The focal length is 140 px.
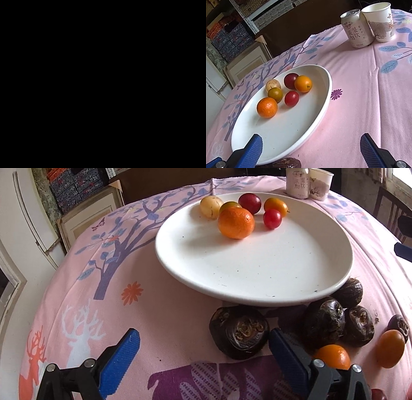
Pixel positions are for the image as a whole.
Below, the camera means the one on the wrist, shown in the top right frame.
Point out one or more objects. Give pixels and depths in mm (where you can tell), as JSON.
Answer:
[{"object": "can", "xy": [355, 29], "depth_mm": 311}, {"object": "white plate", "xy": [311, 125]}, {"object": "large orange", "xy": [267, 106], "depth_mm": 287}]

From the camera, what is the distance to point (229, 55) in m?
1.480

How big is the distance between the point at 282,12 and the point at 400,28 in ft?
3.481

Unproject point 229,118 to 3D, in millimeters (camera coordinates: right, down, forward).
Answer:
(-301, 122, 464)

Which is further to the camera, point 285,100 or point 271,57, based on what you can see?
point 271,57

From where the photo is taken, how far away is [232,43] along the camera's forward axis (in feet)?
4.546

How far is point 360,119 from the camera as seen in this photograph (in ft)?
0.636

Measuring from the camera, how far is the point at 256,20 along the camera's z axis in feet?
3.889

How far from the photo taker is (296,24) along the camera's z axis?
1.116 meters

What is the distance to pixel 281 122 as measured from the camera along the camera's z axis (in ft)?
0.907

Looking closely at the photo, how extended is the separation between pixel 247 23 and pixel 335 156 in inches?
53.23

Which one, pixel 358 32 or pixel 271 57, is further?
pixel 271 57

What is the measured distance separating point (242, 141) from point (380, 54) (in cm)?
35.5

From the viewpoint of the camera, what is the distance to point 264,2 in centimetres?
103.0

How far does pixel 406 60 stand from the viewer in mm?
214

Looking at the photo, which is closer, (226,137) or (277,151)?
(277,151)

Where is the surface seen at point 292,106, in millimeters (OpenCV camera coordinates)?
(-35, 46, 291)

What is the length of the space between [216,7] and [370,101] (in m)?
1.686
